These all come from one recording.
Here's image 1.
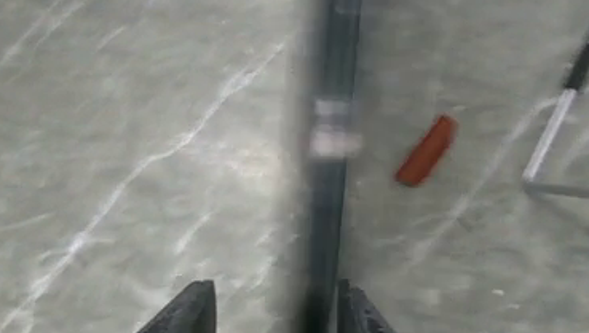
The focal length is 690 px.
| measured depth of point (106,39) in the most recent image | 38.2 cm |
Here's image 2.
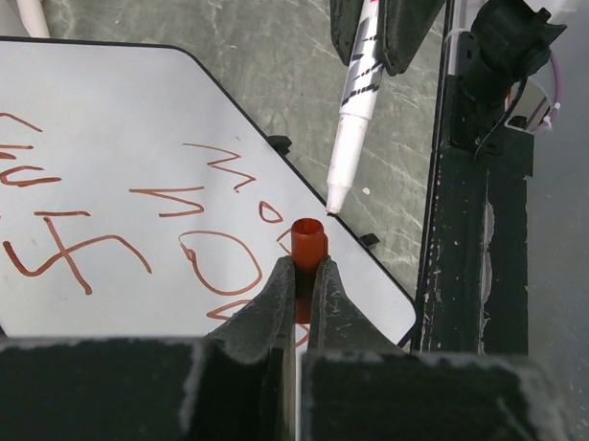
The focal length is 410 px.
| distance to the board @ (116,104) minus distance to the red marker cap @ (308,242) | 25.4 cm |
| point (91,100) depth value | 37.5 cm |
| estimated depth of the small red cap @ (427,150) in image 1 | 35.9 cm |
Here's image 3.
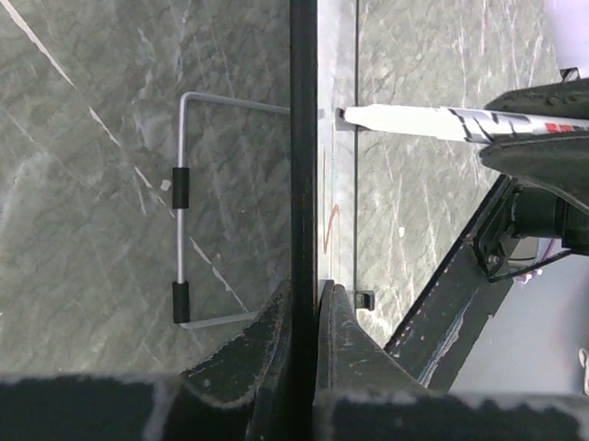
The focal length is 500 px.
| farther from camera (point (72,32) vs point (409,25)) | point (409,25) |
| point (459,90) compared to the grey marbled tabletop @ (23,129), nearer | the grey marbled tabletop @ (23,129) |
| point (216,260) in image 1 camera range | 36.5 cm |
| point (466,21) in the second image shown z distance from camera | 60.0 cm |
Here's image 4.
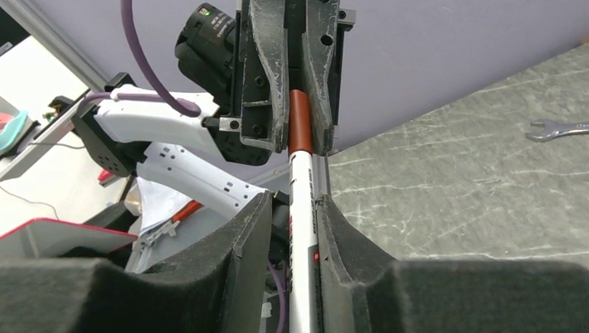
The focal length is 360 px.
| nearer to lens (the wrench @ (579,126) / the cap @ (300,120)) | the cap |
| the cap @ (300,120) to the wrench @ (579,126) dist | 56.6 cm |
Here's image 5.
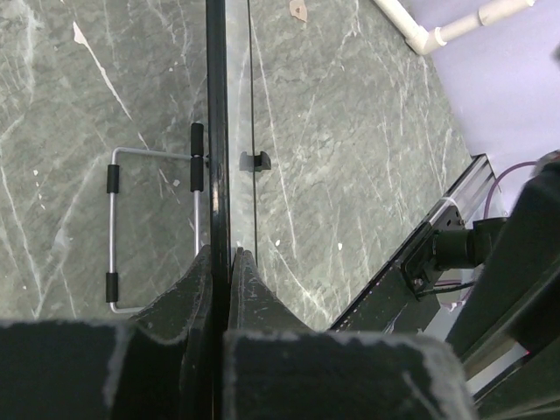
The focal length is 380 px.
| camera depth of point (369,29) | 62.5 cm |
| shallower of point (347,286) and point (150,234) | point (150,234) |
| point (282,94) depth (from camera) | 48.8 cm |
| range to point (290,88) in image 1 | 37.4 cm |
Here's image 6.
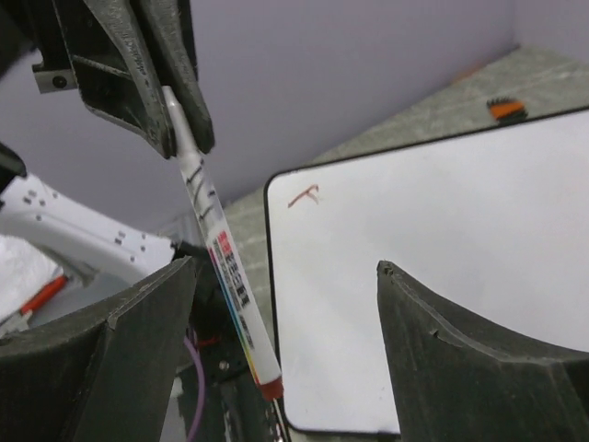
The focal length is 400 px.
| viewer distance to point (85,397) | 7.4 cm |
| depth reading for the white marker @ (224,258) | 15.7 cm |
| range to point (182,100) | 15.6 cm |
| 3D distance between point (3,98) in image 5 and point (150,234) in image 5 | 16.9 cm |
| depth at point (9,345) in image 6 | 7.3 cm |
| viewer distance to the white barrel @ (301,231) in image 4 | 12.8 cm |
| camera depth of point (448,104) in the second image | 53.5 cm |
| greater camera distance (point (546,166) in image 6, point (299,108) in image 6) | point (299,108) in image 6 |
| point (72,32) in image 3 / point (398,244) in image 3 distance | 32.1 cm |
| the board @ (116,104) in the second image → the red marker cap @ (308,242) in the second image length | 32.4 cm |
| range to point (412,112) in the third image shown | 14.7 cm |
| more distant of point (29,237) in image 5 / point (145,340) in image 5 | point (29,237) in image 5 |
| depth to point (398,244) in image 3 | 47.5 cm |
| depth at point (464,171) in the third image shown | 54.6 cm |
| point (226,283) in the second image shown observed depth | 31.8 cm |
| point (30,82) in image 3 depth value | 27.0 cm |
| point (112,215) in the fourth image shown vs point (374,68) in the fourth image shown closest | point (374,68) in the fourth image shown |
